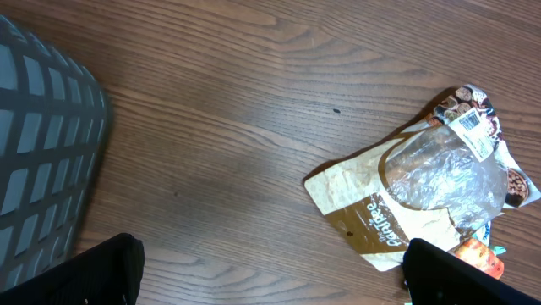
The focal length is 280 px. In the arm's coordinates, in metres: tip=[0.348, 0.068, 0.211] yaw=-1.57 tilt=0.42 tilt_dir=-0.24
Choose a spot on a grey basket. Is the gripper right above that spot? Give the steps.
Grey basket: at (55, 106)
Where the gripper would land: (251, 172)
Error right in the picture ≈ -0.135 m
Error up in the picture ≈ 0.060 m
Picture right, in the arm's axes = (cos(yaw), sin(yaw)) = (cos(-1.57), sin(-1.57)) = (0.001, -1.000)
Picture up, in the arm's axes = (-sin(yaw), cos(yaw)) = (1.000, 0.001)
Move = error right * picture right + error up * picture up = -0.135 * (0.001, -1.000) + 0.060 * (1.000, 0.001) = (0.060, 0.135) m
Target = tip + move = (0.348, 0.068) + (0.060, 0.135) = (0.408, 0.203) m
Distance to move = sqrt(0.060^2 + 0.135^2) = 0.148 m
Lined up (within 0.02 m)? 0.148 >= 0.02, so no
